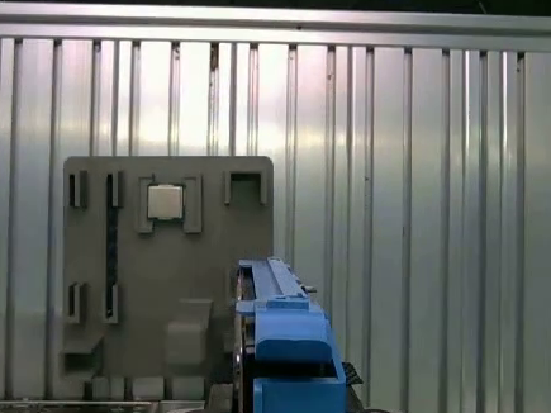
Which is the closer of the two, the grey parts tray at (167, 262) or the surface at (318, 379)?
the surface at (318, 379)

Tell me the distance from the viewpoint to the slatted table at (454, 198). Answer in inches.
Around 20.8 inches.

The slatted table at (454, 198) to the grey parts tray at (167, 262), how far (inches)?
They're about 11.8 inches apart.

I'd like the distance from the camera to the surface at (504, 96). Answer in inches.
The camera is 21.0 inches from the surface at (504, 96).

